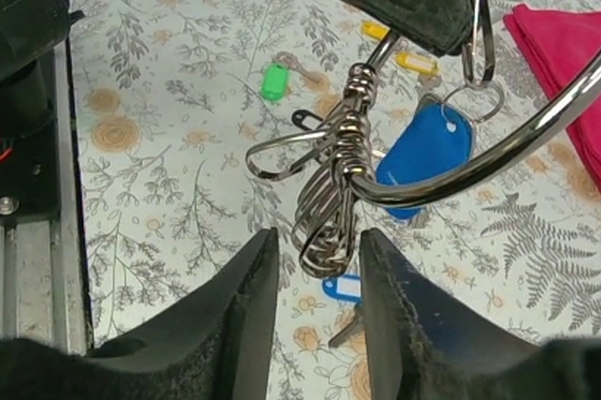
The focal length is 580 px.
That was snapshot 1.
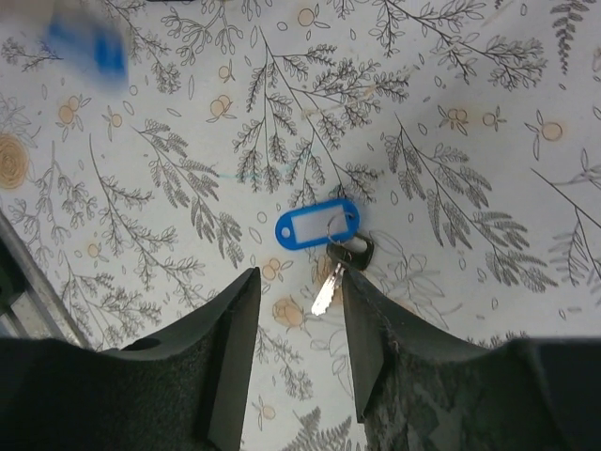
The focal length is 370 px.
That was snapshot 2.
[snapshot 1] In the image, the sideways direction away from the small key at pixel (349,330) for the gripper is left.
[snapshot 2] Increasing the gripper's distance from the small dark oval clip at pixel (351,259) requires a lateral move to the left.
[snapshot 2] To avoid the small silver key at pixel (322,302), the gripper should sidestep left.
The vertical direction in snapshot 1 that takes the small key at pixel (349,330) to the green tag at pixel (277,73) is up.
